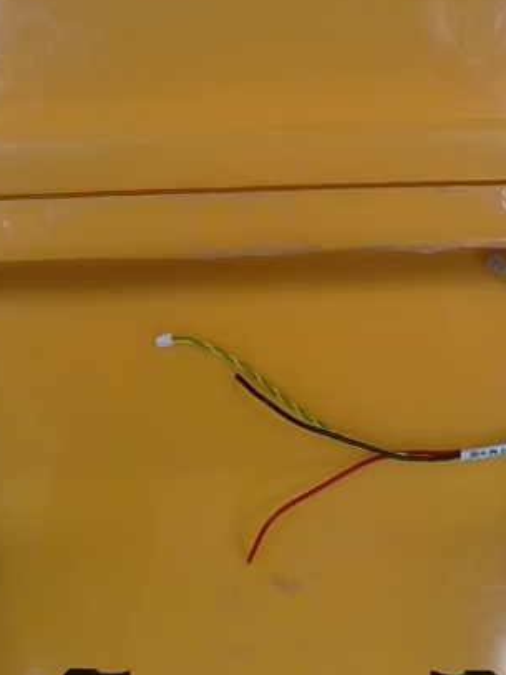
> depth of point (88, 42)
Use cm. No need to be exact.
22 centimetres
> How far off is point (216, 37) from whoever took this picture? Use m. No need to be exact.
0.22 metres
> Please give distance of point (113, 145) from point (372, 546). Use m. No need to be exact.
0.18 metres
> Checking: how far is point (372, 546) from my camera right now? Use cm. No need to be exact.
25 centimetres
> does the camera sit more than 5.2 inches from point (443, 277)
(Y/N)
Y
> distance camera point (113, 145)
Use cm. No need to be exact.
17 centimetres
